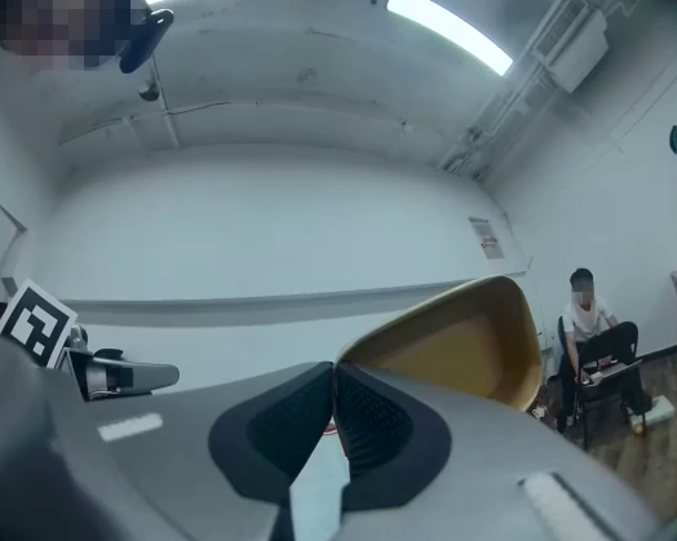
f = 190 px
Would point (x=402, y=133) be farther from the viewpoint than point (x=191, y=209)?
yes
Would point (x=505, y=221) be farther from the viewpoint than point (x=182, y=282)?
yes
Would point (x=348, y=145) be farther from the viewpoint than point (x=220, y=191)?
yes
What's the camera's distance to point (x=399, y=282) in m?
1.45 meters
